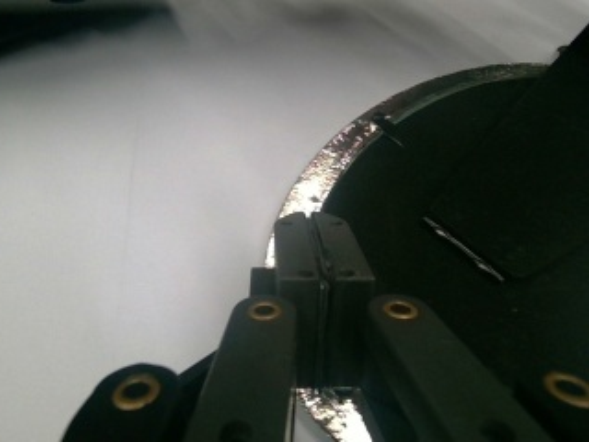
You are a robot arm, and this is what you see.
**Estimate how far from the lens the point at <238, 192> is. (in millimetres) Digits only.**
144

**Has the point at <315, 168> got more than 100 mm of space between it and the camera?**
yes

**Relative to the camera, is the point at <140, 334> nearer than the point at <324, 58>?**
yes

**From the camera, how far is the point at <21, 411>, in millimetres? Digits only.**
102

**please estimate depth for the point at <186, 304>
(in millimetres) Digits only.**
120

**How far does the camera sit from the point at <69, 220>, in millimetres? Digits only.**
136

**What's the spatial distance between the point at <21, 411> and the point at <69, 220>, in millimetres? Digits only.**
62

